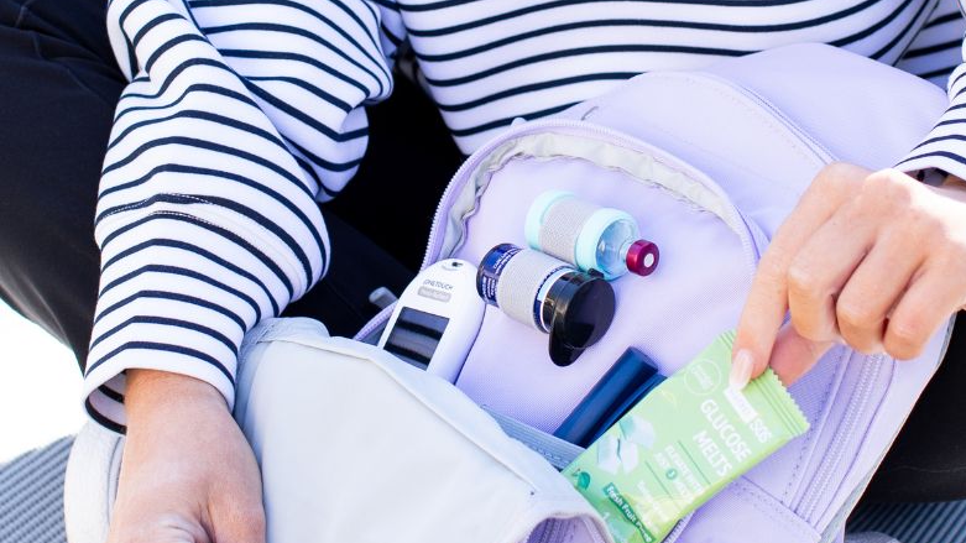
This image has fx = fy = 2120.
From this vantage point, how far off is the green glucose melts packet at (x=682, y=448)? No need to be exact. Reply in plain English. Its depth is about 0.85 m.
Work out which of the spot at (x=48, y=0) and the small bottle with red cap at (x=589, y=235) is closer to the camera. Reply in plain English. The small bottle with red cap at (x=589, y=235) sits closer.
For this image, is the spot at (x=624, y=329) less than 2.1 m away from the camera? yes
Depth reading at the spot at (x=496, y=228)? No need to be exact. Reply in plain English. That's 0.95 m.
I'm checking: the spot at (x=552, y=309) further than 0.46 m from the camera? yes
